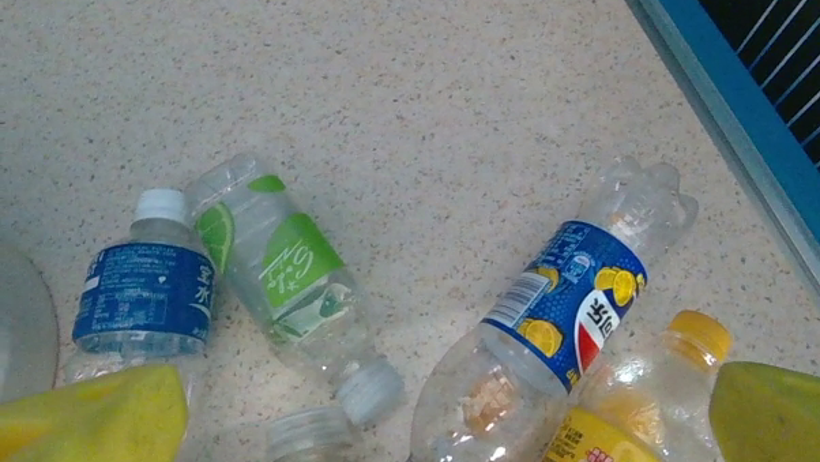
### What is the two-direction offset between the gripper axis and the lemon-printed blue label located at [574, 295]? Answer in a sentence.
The in-plane displacement from the gripper axis to the lemon-printed blue label located at [574, 295] amounts to 6.6 cm right and 9.1 cm down.

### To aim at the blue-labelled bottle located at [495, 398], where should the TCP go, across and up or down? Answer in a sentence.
In its own frame, the gripper should go toward the blue-labelled bottle located at [495, 398] by 2.5 cm right and 12.6 cm down.

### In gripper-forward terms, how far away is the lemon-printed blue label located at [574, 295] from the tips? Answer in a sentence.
The forward distance from the fingertips along the gripper's axis to the lemon-printed blue label located at [574, 295] is 14.7 cm.

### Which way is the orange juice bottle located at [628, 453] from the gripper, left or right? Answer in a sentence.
Relative to the gripper, the orange juice bottle located at [628, 453] is on the right.

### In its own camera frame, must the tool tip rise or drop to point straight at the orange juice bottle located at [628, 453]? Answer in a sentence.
To point right at the orange juice bottle located at [628, 453], the image-frame shift for the gripper is down.

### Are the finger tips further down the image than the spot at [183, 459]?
No.

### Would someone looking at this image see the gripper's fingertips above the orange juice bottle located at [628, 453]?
Yes.

